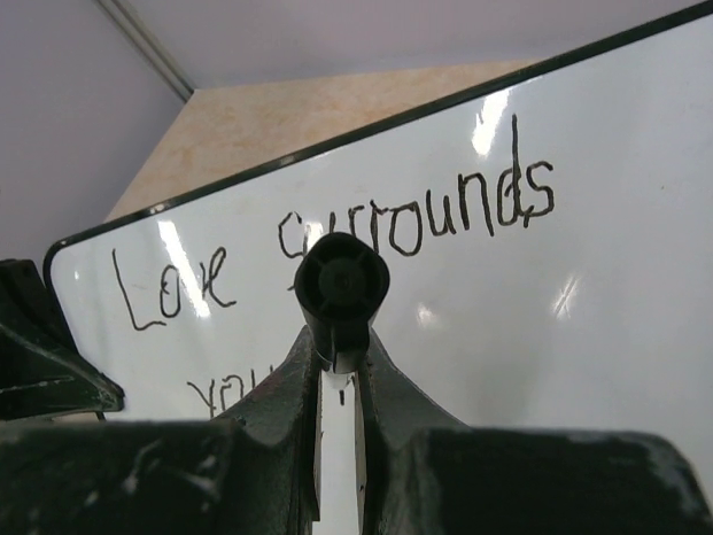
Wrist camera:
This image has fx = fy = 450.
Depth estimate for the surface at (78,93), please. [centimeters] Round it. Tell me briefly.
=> The surface at (78,93) appears at a camera distance of 71 centimeters.
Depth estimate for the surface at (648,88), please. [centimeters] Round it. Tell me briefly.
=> The surface at (648,88) appears at a camera distance of 19 centimeters.
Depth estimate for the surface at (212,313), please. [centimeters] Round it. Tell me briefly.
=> The surface at (212,313) appears at a camera distance of 27 centimeters.
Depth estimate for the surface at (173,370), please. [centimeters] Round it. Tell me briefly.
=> The surface at (173,370) appears at a camera distance of 28 centimeters.
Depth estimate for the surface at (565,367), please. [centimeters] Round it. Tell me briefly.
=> The surface at (565,367) appears at a camera distance of 23 centimeters.
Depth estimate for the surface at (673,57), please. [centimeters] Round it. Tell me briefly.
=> The surface at (673,57) appears at a camera distance of 19 centimeters.
